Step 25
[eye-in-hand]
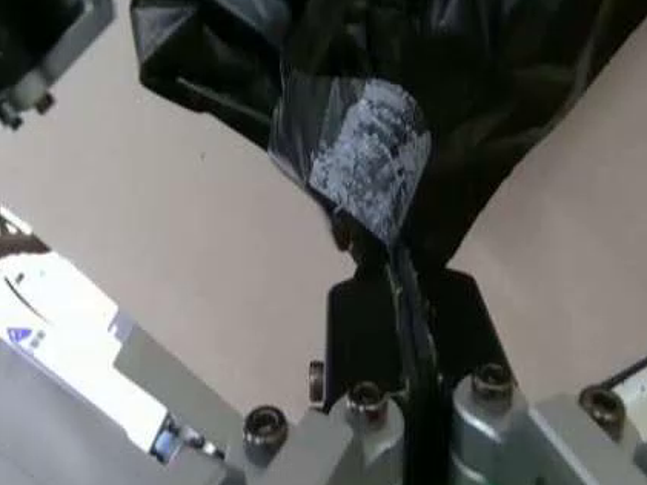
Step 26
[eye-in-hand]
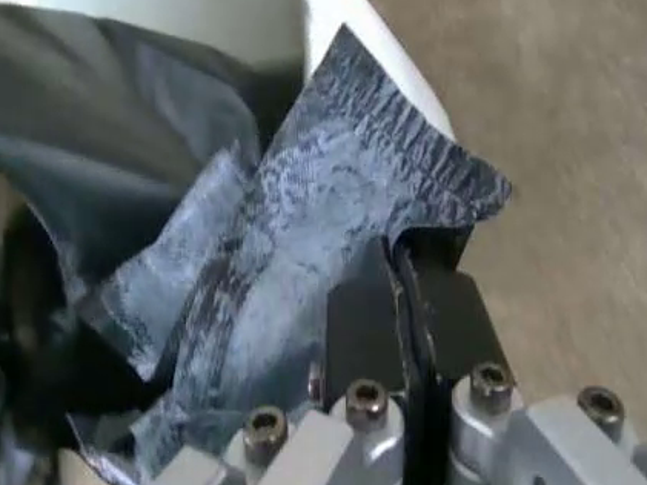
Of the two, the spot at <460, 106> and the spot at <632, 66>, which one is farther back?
The spot at <460, 106> is farther.
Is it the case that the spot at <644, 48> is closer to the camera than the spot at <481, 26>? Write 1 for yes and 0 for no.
1
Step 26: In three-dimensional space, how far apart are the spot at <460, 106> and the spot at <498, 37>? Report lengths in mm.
That's roughly 53 mm.
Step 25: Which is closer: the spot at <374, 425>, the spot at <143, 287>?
The spot at <374, 425> is closest.
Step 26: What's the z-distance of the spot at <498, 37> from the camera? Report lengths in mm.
Roughly 426 mm from the viewpoint.
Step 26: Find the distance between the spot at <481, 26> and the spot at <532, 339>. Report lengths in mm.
The distance is about 205 mm.
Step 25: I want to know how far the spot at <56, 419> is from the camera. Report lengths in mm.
Around 1212 mm.
